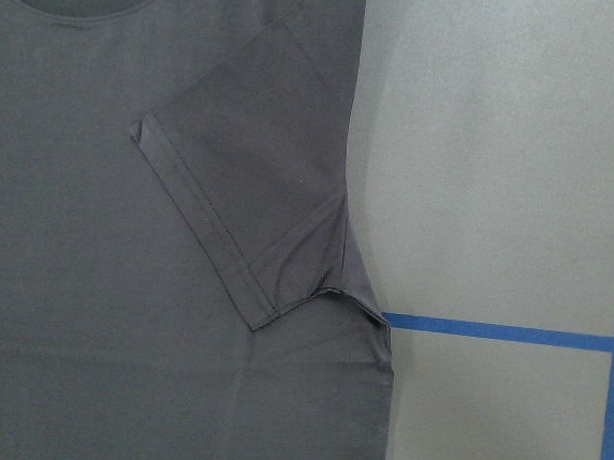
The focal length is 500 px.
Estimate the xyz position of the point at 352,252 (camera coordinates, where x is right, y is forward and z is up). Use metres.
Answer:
(0.031, 0.340, -0.015)

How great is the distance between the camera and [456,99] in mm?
333

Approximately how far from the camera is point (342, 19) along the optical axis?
0.345m

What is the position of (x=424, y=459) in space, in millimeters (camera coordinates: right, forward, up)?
(80, 337, -157)

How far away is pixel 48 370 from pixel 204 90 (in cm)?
24.3

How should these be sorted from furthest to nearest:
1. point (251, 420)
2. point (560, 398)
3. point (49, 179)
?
point (49, 179), point (251, 420), point (560, 398)

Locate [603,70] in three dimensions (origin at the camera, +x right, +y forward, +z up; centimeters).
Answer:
(19.2, 31.8, 10.3)

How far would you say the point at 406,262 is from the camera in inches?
13.36

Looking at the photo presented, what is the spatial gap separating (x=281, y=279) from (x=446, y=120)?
0.156m

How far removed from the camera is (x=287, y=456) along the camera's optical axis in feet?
1.154

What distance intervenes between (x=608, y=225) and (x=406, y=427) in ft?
0.619

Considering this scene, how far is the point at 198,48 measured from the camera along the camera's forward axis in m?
0.362

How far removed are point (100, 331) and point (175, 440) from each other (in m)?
0.098

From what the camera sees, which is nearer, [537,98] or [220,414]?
[537,98]

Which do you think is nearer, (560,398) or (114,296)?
(560,398)

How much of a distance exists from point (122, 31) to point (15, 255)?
0.623ft

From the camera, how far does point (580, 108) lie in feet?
1.051

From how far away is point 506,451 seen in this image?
1.077 ft

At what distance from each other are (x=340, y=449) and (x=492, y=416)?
10.6 centimetres

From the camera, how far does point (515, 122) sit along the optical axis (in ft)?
1.073

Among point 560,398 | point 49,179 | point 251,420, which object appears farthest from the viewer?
point 49,179

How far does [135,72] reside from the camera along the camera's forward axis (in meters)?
0.370
